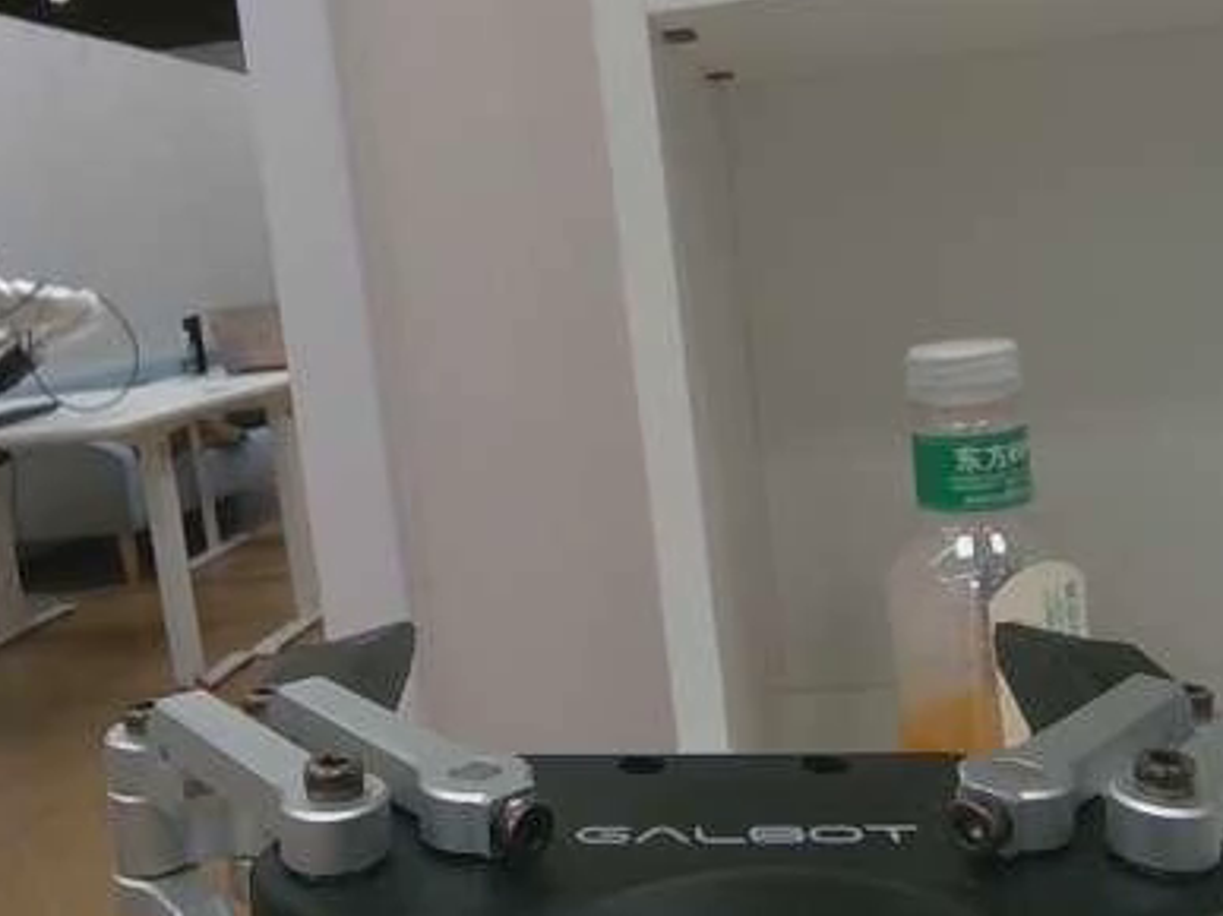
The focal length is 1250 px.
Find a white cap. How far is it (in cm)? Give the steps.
Location: (959, 374)
Endpoints: (908, 372), (1019, 372)
Apparent size = 1019 - 908 = 111 px
Actual size ≈ 3.8 cm
Depth = focal length · actual size / apparent size = 1250 · 3.8 / 111 = 42.8 cm
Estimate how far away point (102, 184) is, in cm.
516.7
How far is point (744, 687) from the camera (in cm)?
51.0
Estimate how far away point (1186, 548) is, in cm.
63.4
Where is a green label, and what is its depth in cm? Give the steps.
Location: (965, 472)
Endpoints: (914, 477), (1028, 467)
Apparent size = √((1028 - 914)² + (477 - 467)²) = 114 px
Actual size ≈ 3.9 cm
Depth = focal length · actual size / apparent size = 1250 · 3.9 / 114 = 42.8 cm
